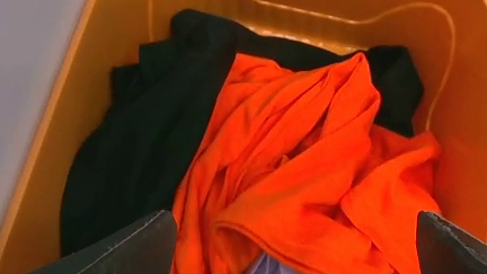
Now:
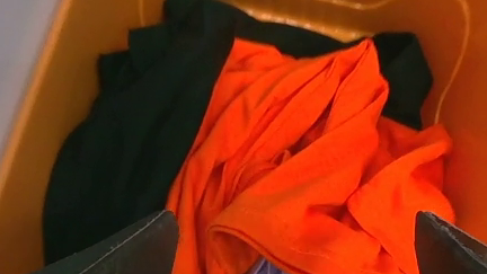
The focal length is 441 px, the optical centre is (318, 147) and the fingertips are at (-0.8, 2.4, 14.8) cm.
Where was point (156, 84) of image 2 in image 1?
[165, 94]
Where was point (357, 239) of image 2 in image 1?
[350, 235]
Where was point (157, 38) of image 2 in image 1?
[165, 53]
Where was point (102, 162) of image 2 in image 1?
[114, 167]
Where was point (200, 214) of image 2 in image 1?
[204, 214]
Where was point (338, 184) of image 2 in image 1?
[332, 185]
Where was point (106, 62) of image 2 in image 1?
[118, 75]
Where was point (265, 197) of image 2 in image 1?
[265, 197]
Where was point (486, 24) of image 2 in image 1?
[470, 38]
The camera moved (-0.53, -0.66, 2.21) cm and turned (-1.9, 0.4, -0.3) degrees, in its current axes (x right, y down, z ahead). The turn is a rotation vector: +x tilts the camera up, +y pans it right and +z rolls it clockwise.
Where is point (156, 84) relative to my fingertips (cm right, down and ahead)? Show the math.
Same point in image 1: (165, 94)
Lens distortion: small
With the camera's turn undone = (165, 94) rotated by (1.9, -0.4, 0.3) degrees = (161, 78)
Disparity in y = 78 - 84 = -6 px, too small to triangulate
Depth by eye ≈ 25.2 cm
Right of the camera = (x - centre x) × depth / focal length = (156 - 318) × 25.2 / 441 = -9.3 cm
Down from the camera = (y - centre y) × depth / focal length = (84 - 147) × 25.2 / 441 = -3.6 cm
From the fingertips = (right, down, depth) - fingertips = (-9.3, -3.6, 25.2) - (-0.8, 2.4, 14.8) = (-8.5, -6.0, 10.4) cm
Would closing now pinch that exact spot? no
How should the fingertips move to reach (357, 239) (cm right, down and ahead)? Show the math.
Same point in image 1: (350, 235)
Lens distortion: small
With the camera's turn undone = (350, 235) rotated by (1.9, -0.4, 0.3) degrees = (346, 220)
Disparity in y = 220 - 239 = -19 px
Pixels from centre = 220 - 147 = 73 px
Depth = (focal length × move down - pixels from centre × move ahead) / disparity = (441 × (-0.66) - 73 × 2.21) / (-19) = (-291.06 - 161.33) / (-19) = -452.39 / (-19) = 23.8 cm
Right of the camera = (x - centre x) × depth / focal length = (357 - 318) × 23.8 / 441 = 2.1 cm
Down from the camera = (y - centre y) × depth / focal length = (239 - 147) × 23.8 / 441 = 5.0 cm
From the fingertips = (right, down, depth) - fingertips = (2.1, 5.0, 23.8) - (-0.8, 2.4, 14.8) = (2.9, 2.6, 9.0) cm
Would closing now pinch that exact spot? no
